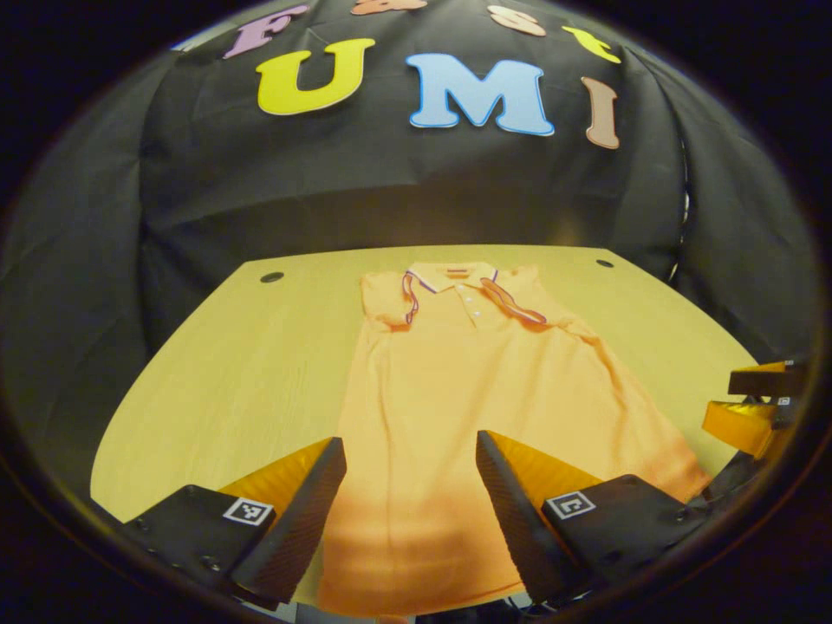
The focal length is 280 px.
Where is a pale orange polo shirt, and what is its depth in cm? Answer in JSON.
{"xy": [478, 358], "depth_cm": 33.0}
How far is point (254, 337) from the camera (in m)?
0.389
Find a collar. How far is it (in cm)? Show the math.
Pixel: (436, 274)
Edge pixels: (416, 277), (496, 276)
Span in pixels = sqrt((496 - 416)**2 + (277 - 276)**2) = 80 px
Real span ~ 15.8 cm
Depth = focal length * real span / span in pixels = 280 * 15.8 / 80 = 55.3 cm
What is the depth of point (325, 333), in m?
0.395
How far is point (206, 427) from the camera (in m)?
0.235
